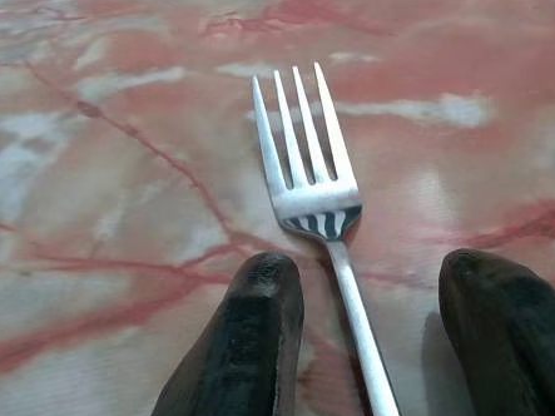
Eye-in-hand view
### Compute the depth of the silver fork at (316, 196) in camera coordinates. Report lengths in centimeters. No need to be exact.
roughly 13 cm

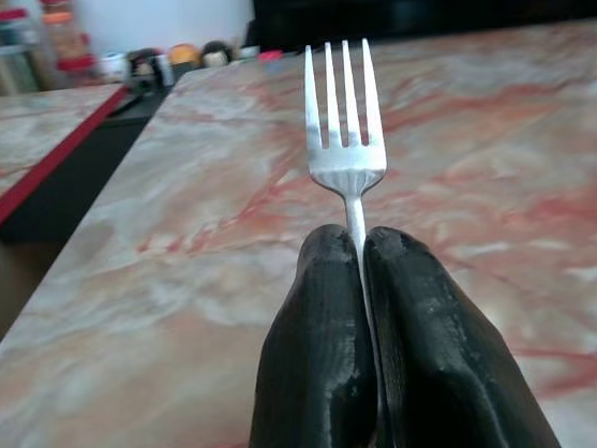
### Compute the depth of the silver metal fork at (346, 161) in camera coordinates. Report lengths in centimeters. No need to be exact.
roughly 13 cm

